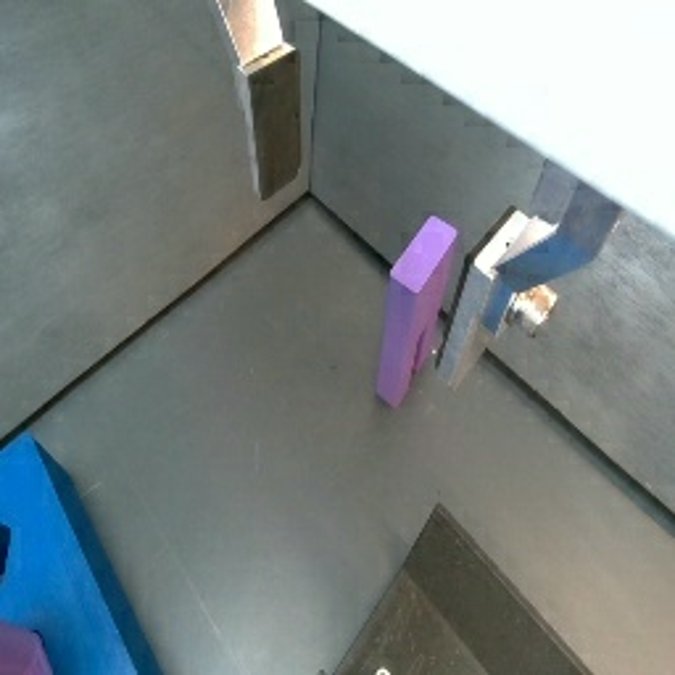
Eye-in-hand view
nearer the camera, point (172, 254) or point (122, 591): Point (122, 591).
extra camera distance point (212, 101) compared to point (67, 307): 5.2 centimeters.
straight-line distance point (549, 420) to point (320, 328): 19.0 centimeters.
